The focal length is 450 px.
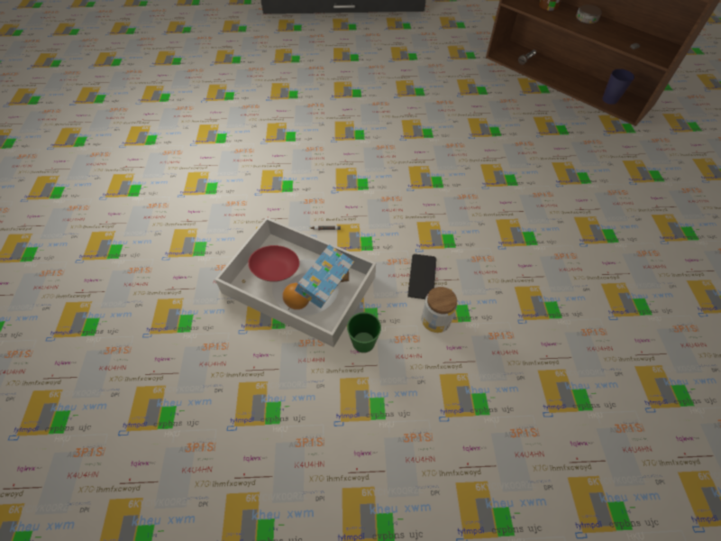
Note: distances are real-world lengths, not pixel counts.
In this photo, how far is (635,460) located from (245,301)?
107.5cm

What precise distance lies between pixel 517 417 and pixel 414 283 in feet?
1.502

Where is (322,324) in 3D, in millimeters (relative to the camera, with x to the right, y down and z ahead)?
(-108, 152, 1280)

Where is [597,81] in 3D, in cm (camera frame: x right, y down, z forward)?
(101.4, -80.6, 193.3)

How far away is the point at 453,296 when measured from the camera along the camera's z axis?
1.196 meters

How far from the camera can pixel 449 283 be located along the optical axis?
53.66 inches

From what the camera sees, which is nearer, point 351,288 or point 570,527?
point 570,527

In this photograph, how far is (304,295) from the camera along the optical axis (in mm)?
1212

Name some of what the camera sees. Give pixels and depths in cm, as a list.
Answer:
- phone (422,276): 136.7 cm
- cup (363,331): 126.0 cm
- box (323,276): 123.3 cm
- bowl (273,263): 136.6 cm

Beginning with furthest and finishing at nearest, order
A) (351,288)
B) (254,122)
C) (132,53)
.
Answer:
(132,53)
(254,122)
(351,288)

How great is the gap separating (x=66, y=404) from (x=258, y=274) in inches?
22.91

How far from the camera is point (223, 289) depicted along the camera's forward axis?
130.7cm

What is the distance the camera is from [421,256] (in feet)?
4.622

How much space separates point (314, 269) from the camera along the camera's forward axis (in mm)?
1233

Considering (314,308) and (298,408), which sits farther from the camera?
(314,308)

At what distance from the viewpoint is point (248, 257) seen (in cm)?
138.9

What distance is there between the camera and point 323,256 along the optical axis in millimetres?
1268

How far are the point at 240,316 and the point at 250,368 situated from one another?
0.543ft
